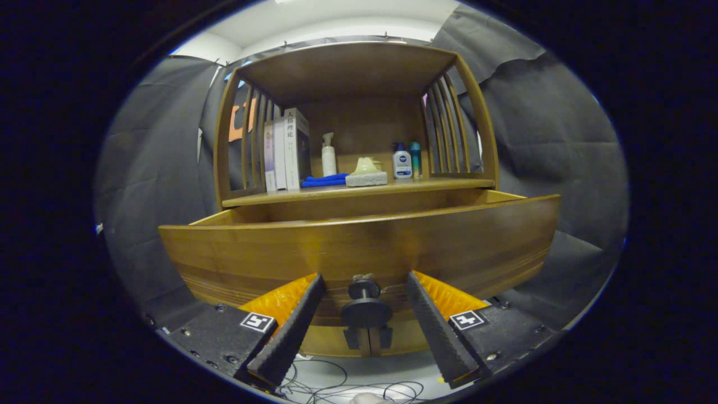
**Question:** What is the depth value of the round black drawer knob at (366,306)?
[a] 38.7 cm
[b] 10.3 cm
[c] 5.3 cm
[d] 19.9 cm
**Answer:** [b] 10.3 cm

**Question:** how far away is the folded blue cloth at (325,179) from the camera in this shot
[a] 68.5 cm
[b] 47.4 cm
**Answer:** [b] 47.4 cm

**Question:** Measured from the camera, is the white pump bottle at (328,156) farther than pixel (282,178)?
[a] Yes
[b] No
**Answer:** [a] Yes

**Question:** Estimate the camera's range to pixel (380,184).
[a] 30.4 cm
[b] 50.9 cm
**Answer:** [a] 30.4 cm

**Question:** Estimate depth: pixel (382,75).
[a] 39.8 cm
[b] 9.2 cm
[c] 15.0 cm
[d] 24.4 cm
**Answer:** [a] 39.8 cm

